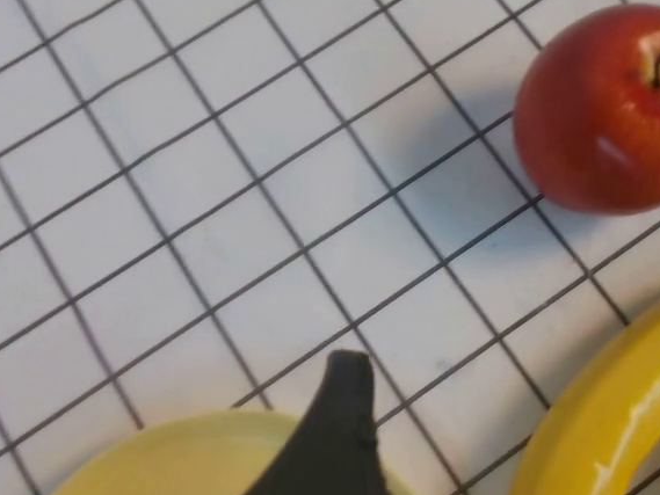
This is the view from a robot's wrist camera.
**Question:** Which one's further back, the point at (628, 125) or the point at (418, 247)?
**Answer:** the point at (418, 247)

**Question:** Which one's further back, the point at (280, 466) or the banana seen at (601, 423)?
**Answer:** the banana seen at (601, 423)

**Question:** Which one's further back, the loose apple seen at (607, 109) or the point at (472, 30)?
**Answer:** the point at (472, 30)

**Question:** How far into the scene is the point at (586, 242), counting from the camera?
**Answer:** about 312 mm

**Question:** Estimate how far from the lens the point at (241, 88) is.
**Answer:** about 339 mm

**Question:** Could you estimate how far the point at (415, 326) is from the camera?
**Answer:** about 305 mm

**Question:** Straight-line distance, the loose apple seen at (607, 109) to the banana seen at (601, 423)?
**Answer:** about 112 mm

